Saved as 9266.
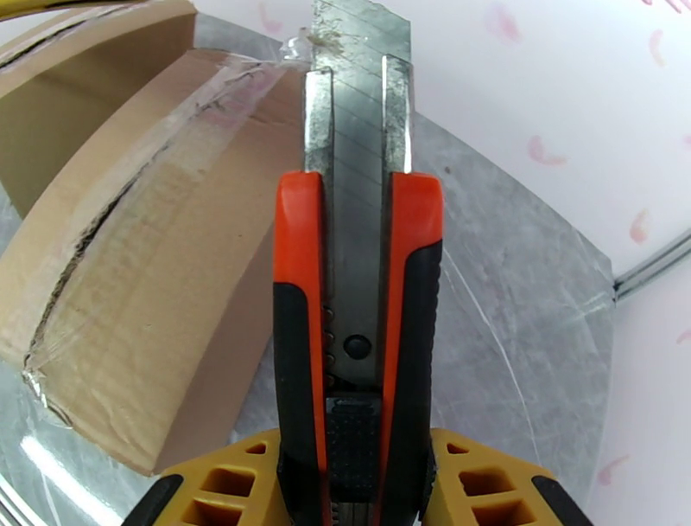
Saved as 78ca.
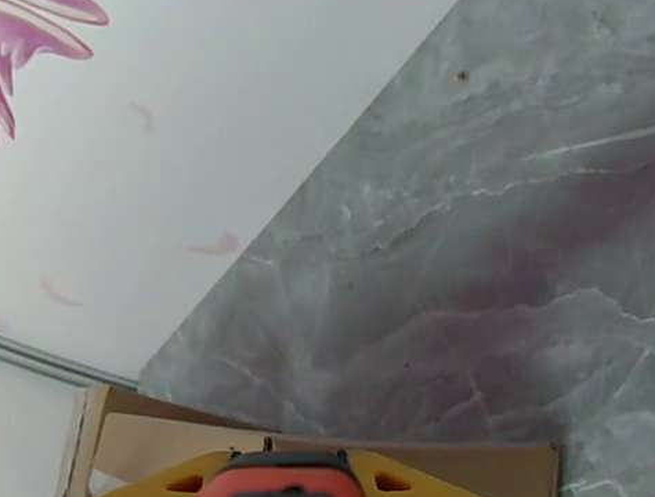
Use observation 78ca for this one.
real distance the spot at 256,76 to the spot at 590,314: 38 centimetres
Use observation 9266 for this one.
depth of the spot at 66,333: 10 centimetres
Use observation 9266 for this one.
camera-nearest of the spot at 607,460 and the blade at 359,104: the blade at 359,104
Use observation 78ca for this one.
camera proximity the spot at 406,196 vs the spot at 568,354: the spot at 568,354
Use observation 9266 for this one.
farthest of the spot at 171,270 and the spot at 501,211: the spot at 501,211
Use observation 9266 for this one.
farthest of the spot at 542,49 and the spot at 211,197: the spot at 542,49
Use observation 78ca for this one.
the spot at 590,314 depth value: 29 centimetres
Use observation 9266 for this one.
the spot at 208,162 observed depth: 15 centimetres
